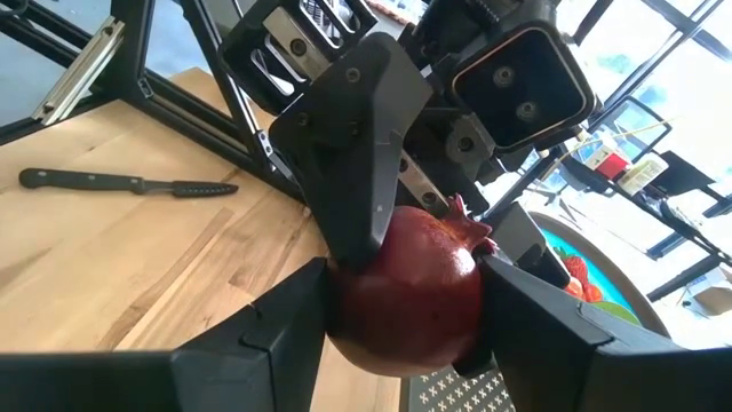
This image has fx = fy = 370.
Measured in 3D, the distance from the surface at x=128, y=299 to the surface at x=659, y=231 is 4.4 m.
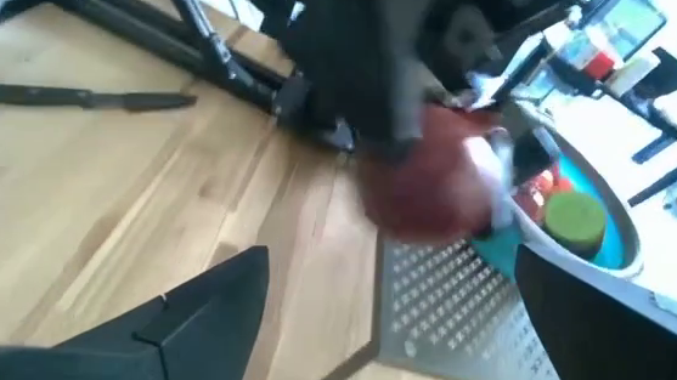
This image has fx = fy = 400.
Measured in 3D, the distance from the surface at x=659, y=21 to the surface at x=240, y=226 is 3.7 m.
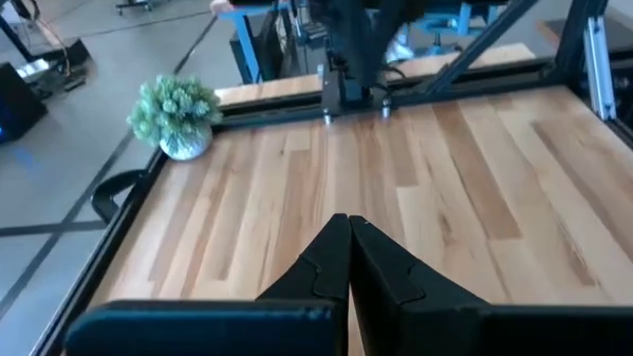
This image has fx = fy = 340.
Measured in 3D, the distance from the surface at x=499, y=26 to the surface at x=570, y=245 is 0.3 m.
